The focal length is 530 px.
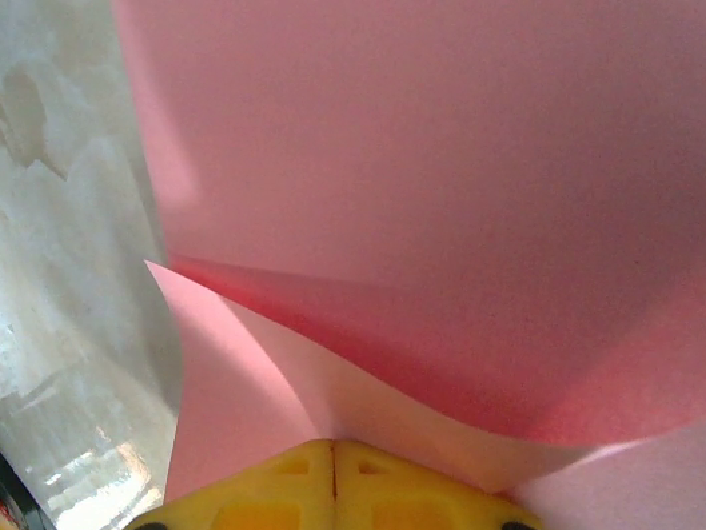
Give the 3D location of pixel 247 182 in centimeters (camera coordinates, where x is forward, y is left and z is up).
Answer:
(8.4, 1.7, 1.3)

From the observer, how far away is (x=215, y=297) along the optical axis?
0.100 m

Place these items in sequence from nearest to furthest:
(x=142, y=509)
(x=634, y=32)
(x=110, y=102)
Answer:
1. (x=634, y=32)
2. (x=110, y=102)
3. (x=142, y=509)

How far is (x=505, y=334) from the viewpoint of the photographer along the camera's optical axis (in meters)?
0.063

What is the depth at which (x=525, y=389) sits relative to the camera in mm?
64

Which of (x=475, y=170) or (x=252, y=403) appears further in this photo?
(x=252, y=403)

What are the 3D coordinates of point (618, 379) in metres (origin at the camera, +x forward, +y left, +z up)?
(0.056, -0.028, -0.012)

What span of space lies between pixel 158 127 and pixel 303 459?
0.064 m

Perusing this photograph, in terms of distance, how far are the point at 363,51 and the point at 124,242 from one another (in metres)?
0.084

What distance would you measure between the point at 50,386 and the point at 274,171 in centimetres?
19.5

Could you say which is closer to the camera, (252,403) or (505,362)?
(505,362)

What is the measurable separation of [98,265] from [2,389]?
228 millimetres

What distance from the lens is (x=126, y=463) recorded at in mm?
182

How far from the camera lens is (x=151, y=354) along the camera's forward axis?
13.4 cm

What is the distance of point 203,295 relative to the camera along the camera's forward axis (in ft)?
0.336

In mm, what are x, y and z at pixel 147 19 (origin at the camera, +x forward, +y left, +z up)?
(88, 35, 42)

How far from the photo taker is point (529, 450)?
0.066m

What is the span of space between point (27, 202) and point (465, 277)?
15.1 cm

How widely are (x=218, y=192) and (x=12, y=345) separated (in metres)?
0.209

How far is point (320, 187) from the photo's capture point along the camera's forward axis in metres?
0.073

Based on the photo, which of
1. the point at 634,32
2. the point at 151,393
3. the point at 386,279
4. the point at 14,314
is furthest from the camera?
the point at 14,314

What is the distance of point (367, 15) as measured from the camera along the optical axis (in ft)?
0.198
